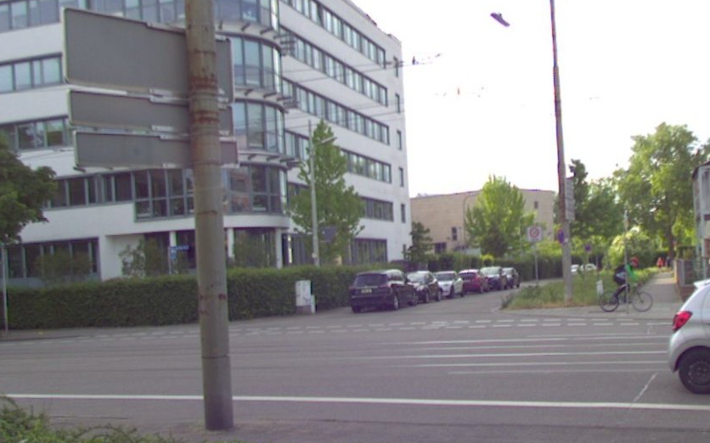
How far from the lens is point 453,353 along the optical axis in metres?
17.0

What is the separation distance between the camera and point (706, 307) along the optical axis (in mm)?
10412

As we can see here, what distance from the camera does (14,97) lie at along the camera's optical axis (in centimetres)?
4533

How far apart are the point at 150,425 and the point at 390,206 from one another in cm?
6025

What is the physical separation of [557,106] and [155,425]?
23428 mm

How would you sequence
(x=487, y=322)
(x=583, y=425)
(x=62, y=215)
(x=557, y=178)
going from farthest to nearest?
(x=62, y=215), (x=557, y=178), (x=487, y=322), (x=583, y=425)

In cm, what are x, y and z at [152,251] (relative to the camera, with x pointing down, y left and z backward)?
(134, 903, -3831)

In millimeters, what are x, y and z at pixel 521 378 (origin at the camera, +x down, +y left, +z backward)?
(2311, -2519, -12635)

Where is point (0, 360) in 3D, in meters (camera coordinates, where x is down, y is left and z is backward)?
(3.63, 9.47, -22.86)

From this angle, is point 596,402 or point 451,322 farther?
point 451,322

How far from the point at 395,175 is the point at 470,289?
23.7 metres

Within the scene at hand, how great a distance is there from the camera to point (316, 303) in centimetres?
3532

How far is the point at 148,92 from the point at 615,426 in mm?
6139

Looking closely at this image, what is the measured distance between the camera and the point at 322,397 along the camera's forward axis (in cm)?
1210

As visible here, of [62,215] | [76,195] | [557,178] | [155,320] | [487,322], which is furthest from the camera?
[76,195]

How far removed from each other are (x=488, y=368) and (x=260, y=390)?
12.6 feet

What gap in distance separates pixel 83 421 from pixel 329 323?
64.5ft

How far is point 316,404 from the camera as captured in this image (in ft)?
37.8

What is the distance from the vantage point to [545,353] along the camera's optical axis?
52.1 feet

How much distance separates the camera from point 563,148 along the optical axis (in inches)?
1202

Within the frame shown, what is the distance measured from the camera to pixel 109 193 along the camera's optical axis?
4373 centimetres

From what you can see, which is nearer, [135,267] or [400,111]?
[135,267]
